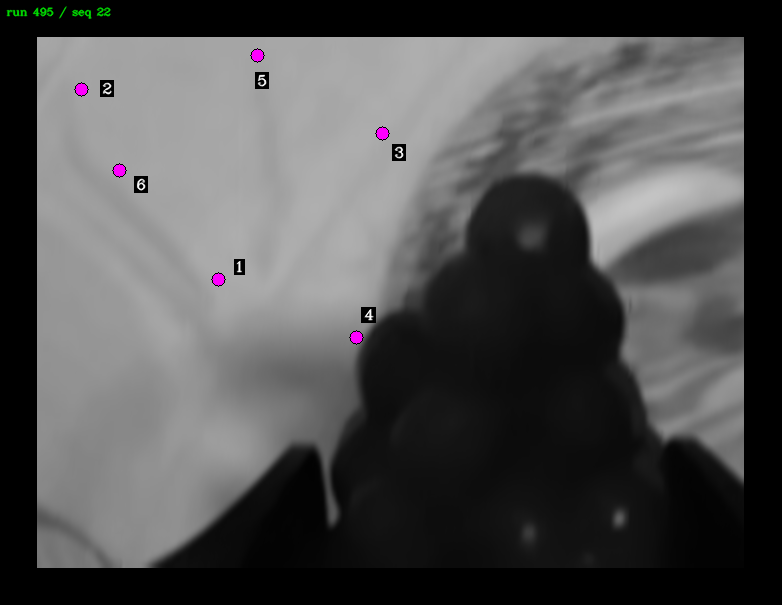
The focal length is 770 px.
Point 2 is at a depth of 426 millimeters.
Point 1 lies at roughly 401 millimeters from the camera.
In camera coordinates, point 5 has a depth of 395 millimeters.
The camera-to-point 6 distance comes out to 418 millimeters.
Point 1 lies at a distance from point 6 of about 93 millimeters.
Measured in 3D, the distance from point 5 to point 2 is 121 millimeters.
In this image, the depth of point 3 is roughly 377 millimeters.
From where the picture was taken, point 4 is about 380 millimeters away.
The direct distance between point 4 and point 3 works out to 102 millimeters.
